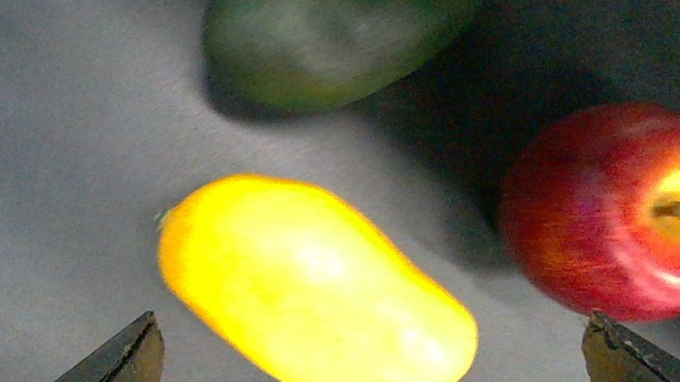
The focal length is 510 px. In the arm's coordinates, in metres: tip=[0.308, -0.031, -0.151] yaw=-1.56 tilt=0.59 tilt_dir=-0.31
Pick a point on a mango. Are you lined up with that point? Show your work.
Mango: pixel (314, 289)
Spot straight below the gripper: (305, 288)
Error right in the image ≈ 0.003 m
Error up in the image ≈ 0.000 m
Image right, in the arm's axes = (cos(yaw), sin(yaw)) = (cos(-1.56), sin(-1.56)) = (0.011, -1.000)
Image up, in the arm's axes = (-sin(yaw), cos(yaw)) = (1.000, 0.011)
Move = error right * image right + error up * image up = 0.003 * (0.011, -1.000) + 0.000 * (1.000, 0.011) = (0.000, -0.003) m
Target = tip + move = (0.308, -0.031) + (0.000, -0.003) = (0.308, -0.034) m
Length of the move = sqrt(0.000^2 + (-0.003)^2) = 0.003 m
Lined up (within 0.02 m)? 0.003 < 0.02, so yes
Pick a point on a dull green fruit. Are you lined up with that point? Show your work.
Dull green fruit: pixel (340, 13)
Spot straight below the gripper: (305, 288)
Error right in the image ≈ 0.006 m
Error up in the image ≈ 0.082 m
Image right, in the arm's axes = (cos(yaw), sin(yaw)) = (cos(-1.56), sin(-1.56)) = (0.011, -1.000)
Image up, in the arm's axes = (-sin(yaw), cos(yaw)) = (1.000, 0.011)
Move = error right * image right + error up * image up = 0.006 * (0.011, -1.000) + 0.082 * (1.000, 0.011) = (0.082, -0.005) m
Target = tip + move = (0.308, -0.031) + (0.082, -0.005) = (0.390, -0.036) m
Length of the move = sqrt(0.082^2 + (-0.005)^2) = 0.082 m
Lined up (within 0.02 m)? 0.082 >= 0.02, so no
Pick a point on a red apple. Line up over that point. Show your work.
Red apple: pixel (622, 212)
Spot straight below the gripper: (305, 288)
Error right in the image ≈ 0.095 m
Error up in the image ≈ 0.026 m
Image right, in the arm's axes = (cos(yaw), sin(yaw)) = (cos(-1.56), sin(-1.56)) = (0.011, -1.000)
Image up, in the arm's axes = (-sin(yaw), cos(yaw)) = (1.000, 0.011)
Move = error right * image right + error up * image up = 0.095 * (0.011, -1.000) + 0.026 * (1.000, 0.011) = (0.027, -0.095) m
Target = tip + move = (0.308, -0.031) + (0.027, -0.095) = (0.335, -0.126) m
Length of the move = sqrt(0.027^2 + (-0.095)^2) = 0.099 m
Lined up before the move (within 0.02 m)? 0.099 >= 0.02, so no
